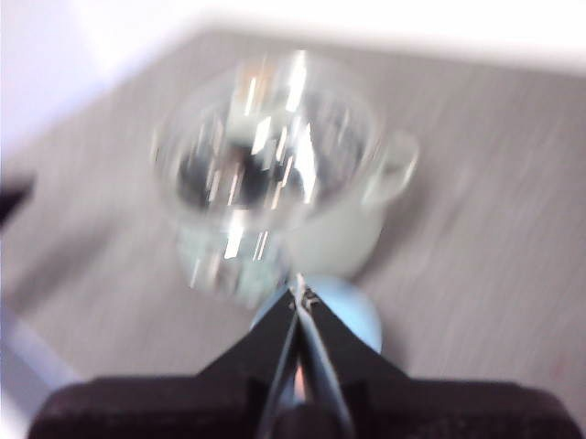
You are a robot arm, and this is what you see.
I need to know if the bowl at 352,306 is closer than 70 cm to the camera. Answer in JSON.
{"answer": true}

